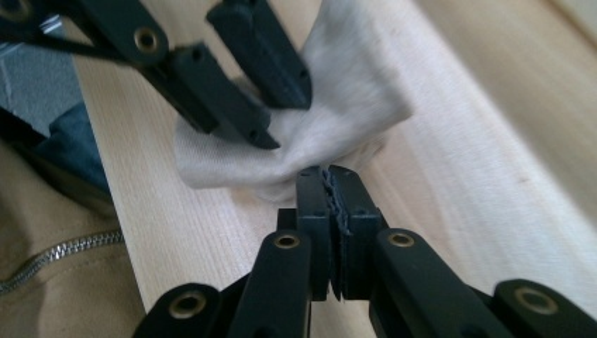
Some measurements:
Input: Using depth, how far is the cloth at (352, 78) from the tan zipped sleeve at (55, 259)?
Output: 17.5 cm
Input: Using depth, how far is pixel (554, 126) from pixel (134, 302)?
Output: 20.5 cm
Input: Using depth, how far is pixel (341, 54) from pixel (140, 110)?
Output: 11.1 cm
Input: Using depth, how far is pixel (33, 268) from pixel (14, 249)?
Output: 1.6 cm
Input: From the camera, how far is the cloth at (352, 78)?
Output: 9.1 cm
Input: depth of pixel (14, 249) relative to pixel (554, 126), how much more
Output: 4.1 cm
